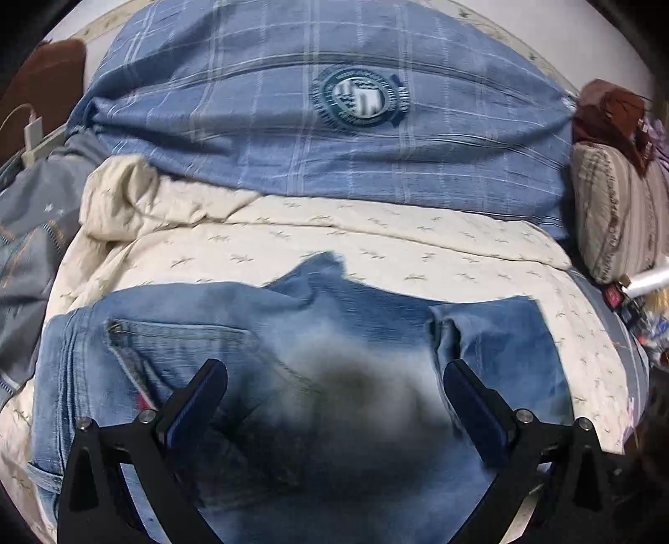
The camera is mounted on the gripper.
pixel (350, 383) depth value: 0.16 metres
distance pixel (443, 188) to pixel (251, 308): 0.36 metres
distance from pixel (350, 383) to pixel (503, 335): 0.15 metres
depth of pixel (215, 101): 0.27 metres
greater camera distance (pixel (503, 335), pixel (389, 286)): pixel (389, 286)
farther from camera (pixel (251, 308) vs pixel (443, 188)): pixel (443, 188)
